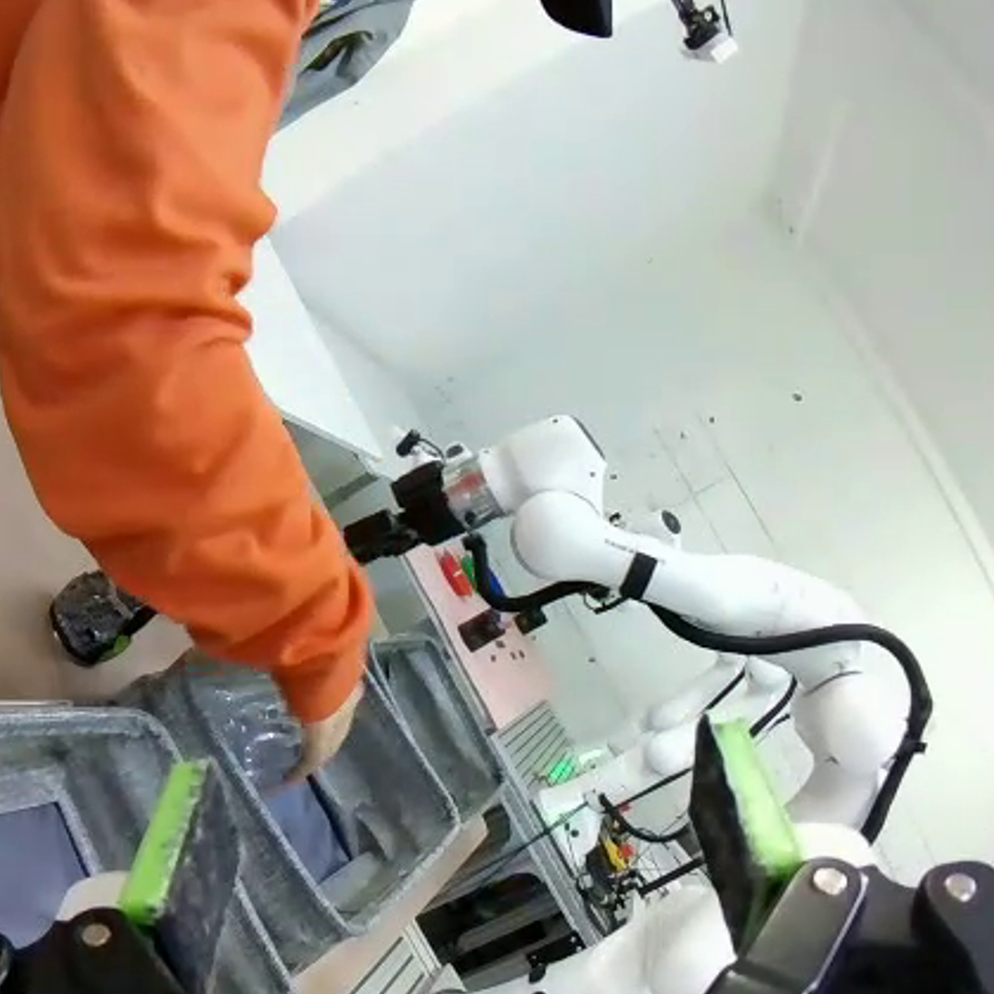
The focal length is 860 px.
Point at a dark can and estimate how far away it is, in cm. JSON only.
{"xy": [96, 617], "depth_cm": 56.1}
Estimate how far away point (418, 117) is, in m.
2.12
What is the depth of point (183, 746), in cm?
52.2
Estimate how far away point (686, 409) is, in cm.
375.6
